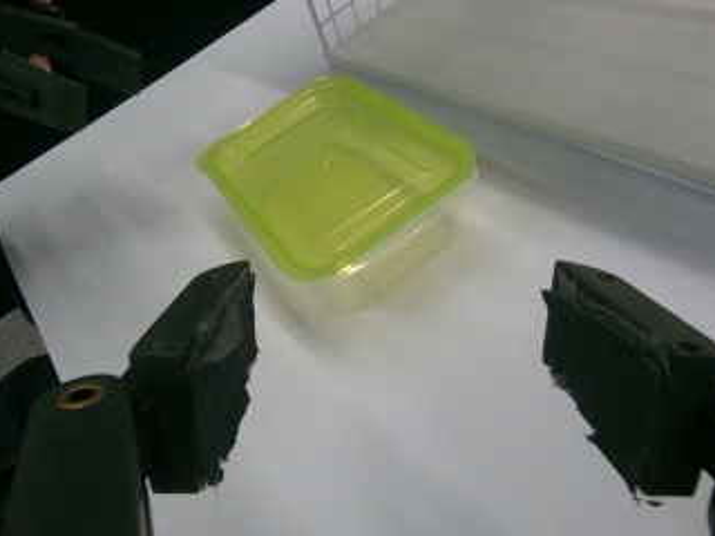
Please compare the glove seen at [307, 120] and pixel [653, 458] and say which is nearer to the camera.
I don't see the glove anywhere in the frame.
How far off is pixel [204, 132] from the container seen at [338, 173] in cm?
15.9 cm
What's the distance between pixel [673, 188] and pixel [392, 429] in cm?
18.7 cm
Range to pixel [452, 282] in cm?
25.2 cm
